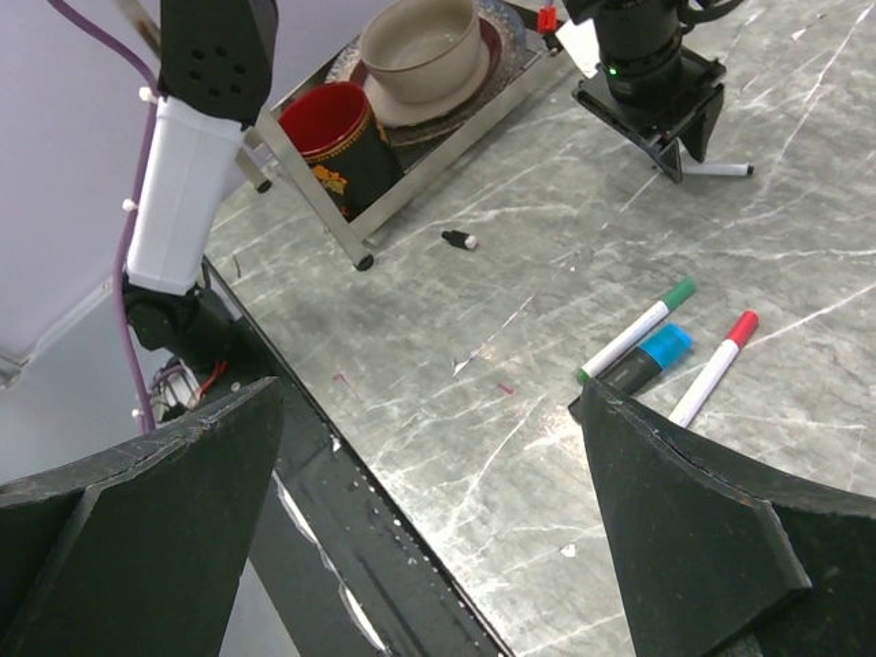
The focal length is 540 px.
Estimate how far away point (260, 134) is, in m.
0.458
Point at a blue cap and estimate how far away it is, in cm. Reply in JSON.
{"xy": [671, 342], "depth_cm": 40.8}
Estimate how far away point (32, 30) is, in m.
0.597
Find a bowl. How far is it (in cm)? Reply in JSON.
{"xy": [420, 44], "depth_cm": 67.3}
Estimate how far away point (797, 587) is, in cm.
5.7
